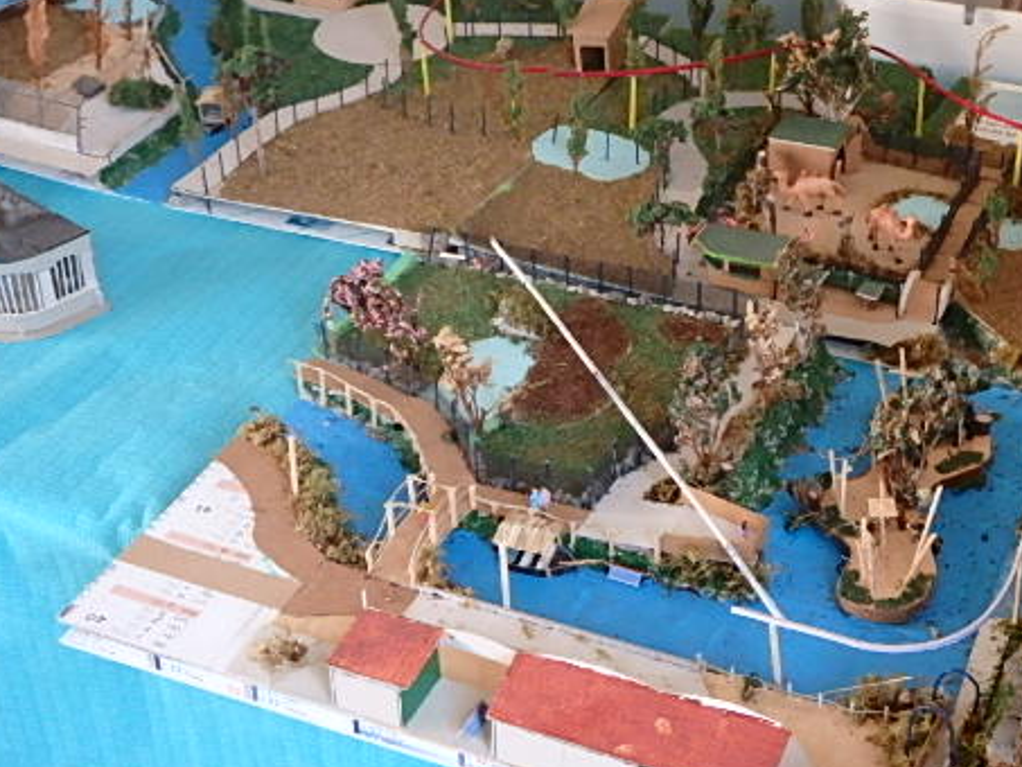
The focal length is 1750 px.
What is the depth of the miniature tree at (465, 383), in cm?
114.4
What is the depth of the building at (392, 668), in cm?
95.9
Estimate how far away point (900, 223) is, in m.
1.311
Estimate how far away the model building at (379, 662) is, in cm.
95.9
